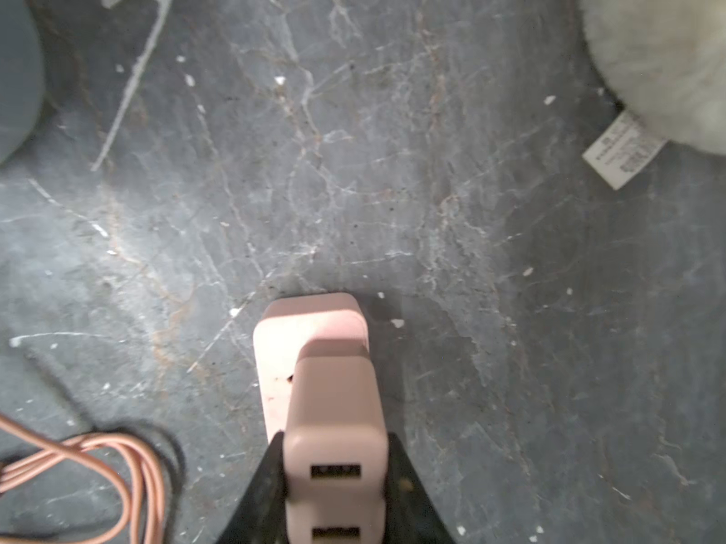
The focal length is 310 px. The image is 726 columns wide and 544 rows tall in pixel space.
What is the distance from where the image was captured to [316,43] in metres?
0.116

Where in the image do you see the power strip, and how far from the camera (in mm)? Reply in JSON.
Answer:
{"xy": [312, 320], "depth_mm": 112}

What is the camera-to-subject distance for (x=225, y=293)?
13.1cm

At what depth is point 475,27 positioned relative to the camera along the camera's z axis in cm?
12.6

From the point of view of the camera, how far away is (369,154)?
0.129m

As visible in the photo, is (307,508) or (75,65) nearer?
(307,508)

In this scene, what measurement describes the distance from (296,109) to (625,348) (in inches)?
8.18

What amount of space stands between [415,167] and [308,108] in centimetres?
5.0

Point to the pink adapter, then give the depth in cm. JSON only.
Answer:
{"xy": [335, 415], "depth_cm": 7.4}

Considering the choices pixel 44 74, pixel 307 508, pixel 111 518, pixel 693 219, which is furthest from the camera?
pixel 693 219

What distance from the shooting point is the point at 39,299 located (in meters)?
0.117

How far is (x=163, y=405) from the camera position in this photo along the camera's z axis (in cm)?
13.8

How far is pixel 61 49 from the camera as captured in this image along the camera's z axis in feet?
0.328

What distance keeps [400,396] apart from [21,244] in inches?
7.01

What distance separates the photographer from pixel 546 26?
0.428 ft

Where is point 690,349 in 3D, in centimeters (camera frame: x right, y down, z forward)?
(18.6, 4.1, 18.9)

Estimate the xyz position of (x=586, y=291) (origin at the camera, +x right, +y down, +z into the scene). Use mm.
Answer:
(114, 9, 166)

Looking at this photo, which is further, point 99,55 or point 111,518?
point 111,518

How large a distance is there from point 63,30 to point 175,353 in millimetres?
121
